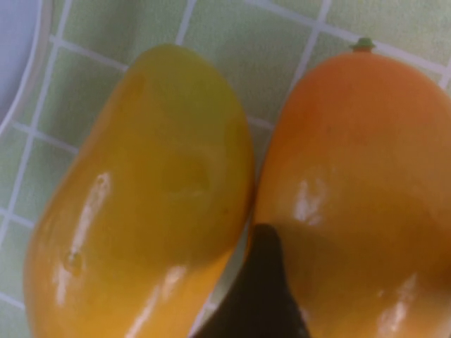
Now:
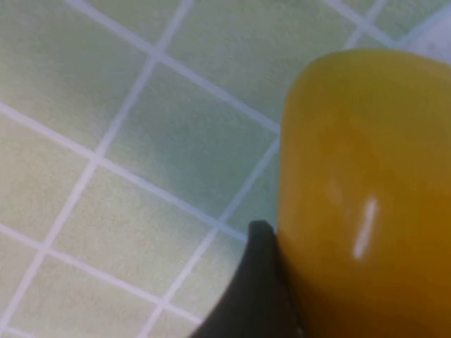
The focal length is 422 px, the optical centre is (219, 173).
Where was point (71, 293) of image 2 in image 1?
out of view
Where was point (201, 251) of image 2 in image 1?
out of view
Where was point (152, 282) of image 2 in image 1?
out of view
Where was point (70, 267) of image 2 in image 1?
out of view
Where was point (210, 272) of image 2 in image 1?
out of view
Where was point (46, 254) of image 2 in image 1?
out of view
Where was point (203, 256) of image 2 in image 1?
out of view
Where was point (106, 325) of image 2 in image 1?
out of view
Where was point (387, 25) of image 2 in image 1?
out of view
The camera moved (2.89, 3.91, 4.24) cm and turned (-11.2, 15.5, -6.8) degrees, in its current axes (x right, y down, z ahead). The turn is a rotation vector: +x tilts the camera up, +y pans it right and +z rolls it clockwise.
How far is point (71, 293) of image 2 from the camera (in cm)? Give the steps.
Match in image 1: out of view, so can't triangulate
Depth by eye ~ 16.2 cm
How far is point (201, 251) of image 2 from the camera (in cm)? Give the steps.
Match in image 1: out of view, so can't triangulate
Depth by eye ~ 16.0 cm
